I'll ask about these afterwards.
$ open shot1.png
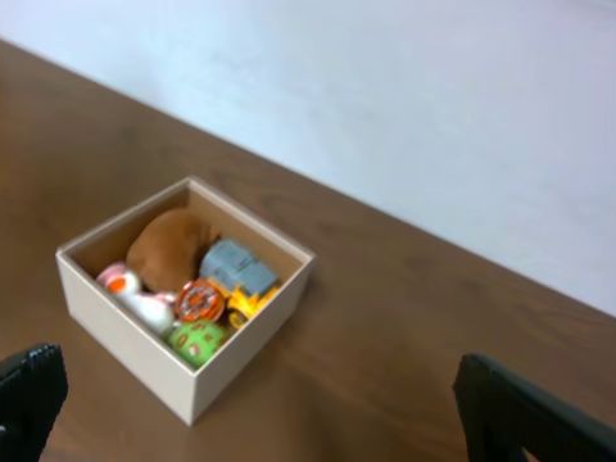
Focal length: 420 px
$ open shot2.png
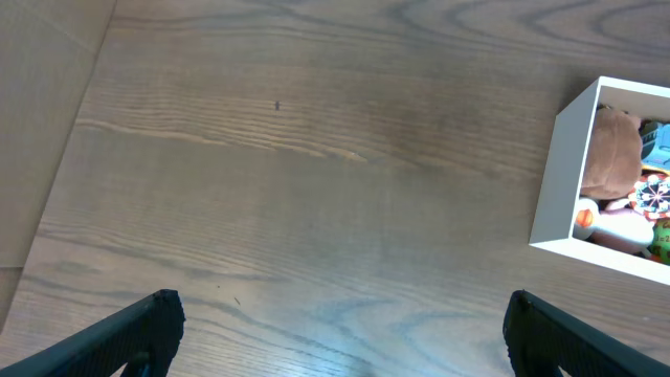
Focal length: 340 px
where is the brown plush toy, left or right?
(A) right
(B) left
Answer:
A
